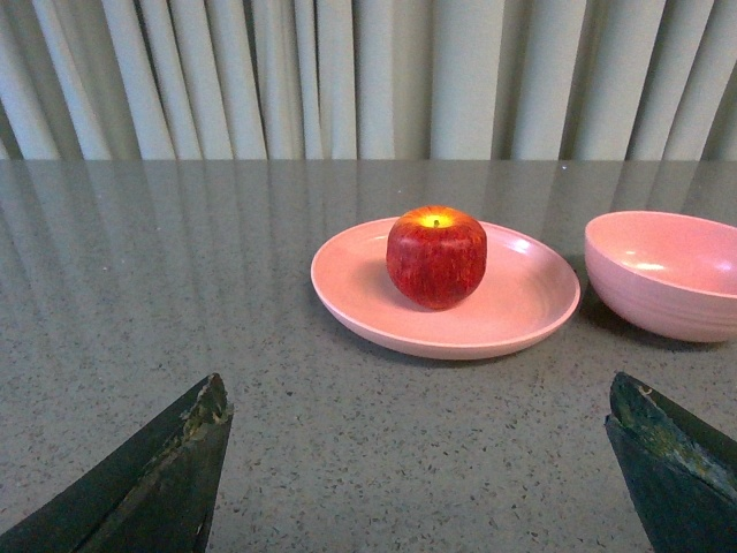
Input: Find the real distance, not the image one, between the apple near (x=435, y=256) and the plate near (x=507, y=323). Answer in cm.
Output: 7.4cm
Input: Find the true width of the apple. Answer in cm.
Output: 6.9cm
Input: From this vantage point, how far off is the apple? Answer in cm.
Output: 29.8cm
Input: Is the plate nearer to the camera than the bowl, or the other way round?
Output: The plate
